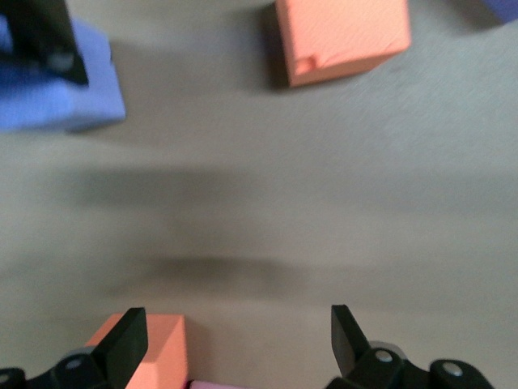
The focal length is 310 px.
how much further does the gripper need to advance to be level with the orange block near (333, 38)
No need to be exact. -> Around 15 mm
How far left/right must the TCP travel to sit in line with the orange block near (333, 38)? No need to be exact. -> Right: 49 mm
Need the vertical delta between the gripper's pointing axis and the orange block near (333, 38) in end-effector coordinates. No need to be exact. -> Up: 141 mm
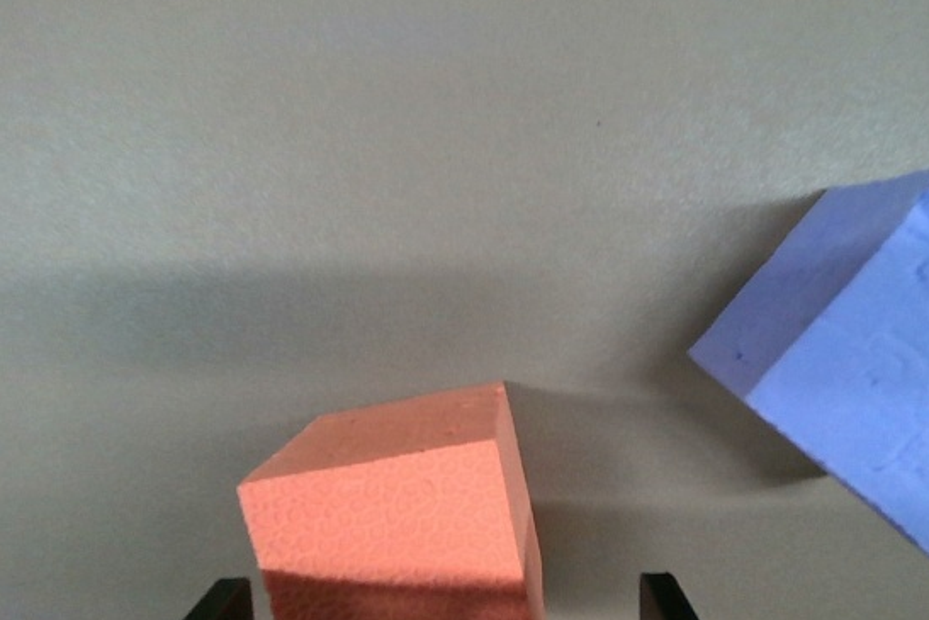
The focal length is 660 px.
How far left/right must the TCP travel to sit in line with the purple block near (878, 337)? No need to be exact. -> Right: 89 mm
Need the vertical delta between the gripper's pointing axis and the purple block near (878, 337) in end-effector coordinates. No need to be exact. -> Up: 64 mm
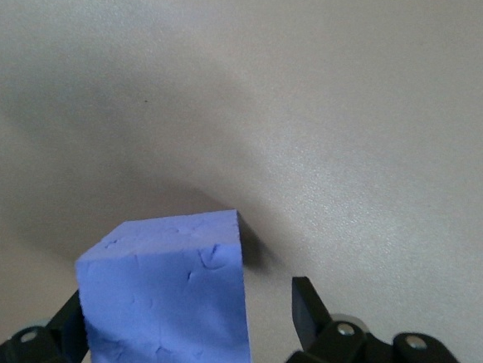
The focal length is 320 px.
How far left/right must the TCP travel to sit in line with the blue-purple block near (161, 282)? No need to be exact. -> Left: 10 mm
